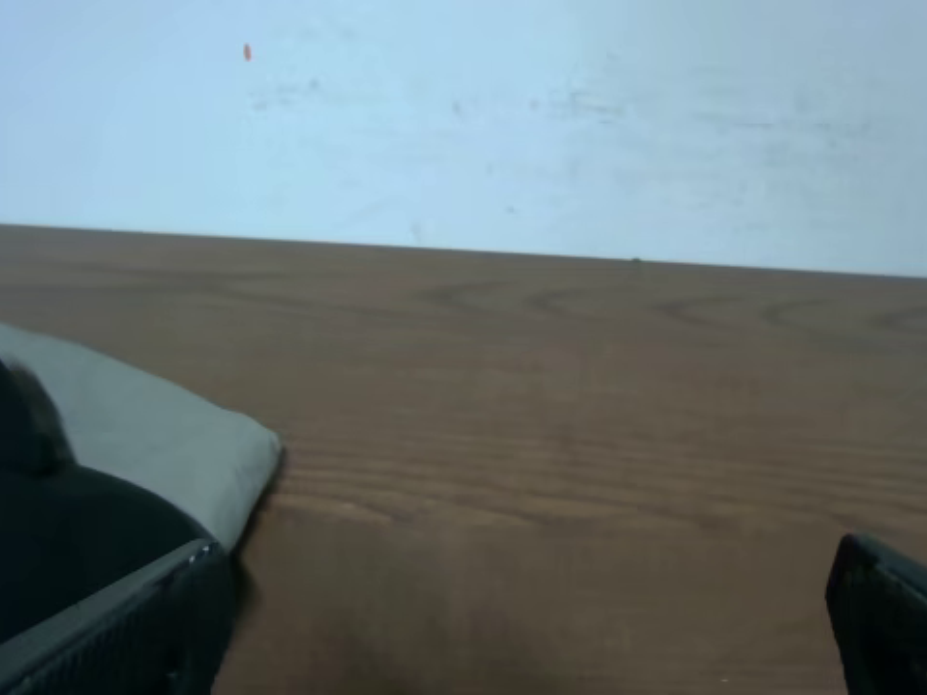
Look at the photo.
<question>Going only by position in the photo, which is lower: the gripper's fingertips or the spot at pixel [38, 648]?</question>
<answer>The spot at pixel [38, 648].</answer>
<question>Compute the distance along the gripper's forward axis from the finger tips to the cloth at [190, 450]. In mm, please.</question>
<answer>160 mm.</answer>
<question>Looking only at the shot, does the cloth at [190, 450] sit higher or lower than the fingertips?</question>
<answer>Higher.</answer>
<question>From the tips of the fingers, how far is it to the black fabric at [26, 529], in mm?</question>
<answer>197 mm.</answer>
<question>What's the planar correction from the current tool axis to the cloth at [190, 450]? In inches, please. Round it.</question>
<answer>Left: 6 in; down: 4 in.</answer>
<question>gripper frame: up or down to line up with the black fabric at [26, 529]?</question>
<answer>Down.</answer>
